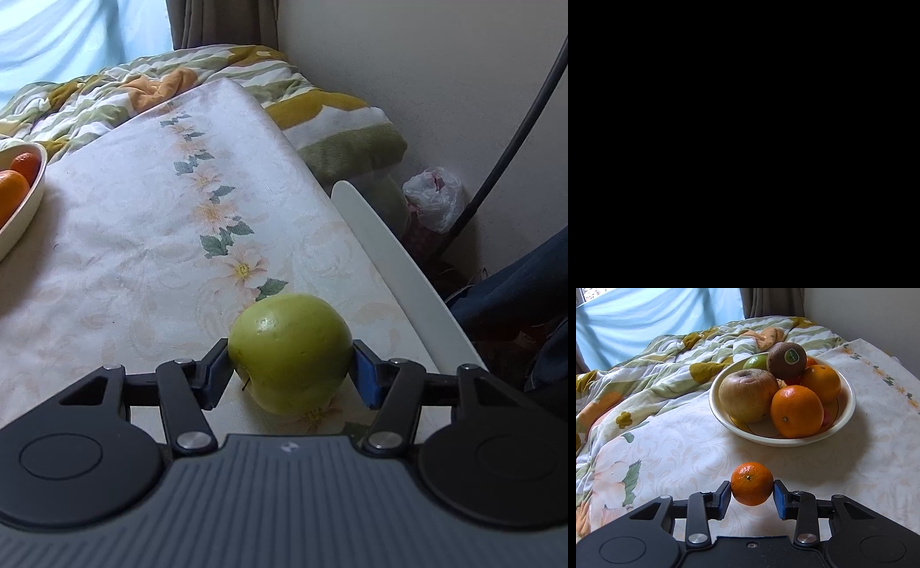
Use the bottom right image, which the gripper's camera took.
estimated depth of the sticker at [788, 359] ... 20.5 cm
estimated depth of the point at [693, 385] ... 62.5 cm
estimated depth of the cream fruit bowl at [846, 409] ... 20.2 cm
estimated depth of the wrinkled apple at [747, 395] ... 19.0 cm
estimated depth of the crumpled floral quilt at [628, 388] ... 66.7 cm
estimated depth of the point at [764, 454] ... 20.9 cm
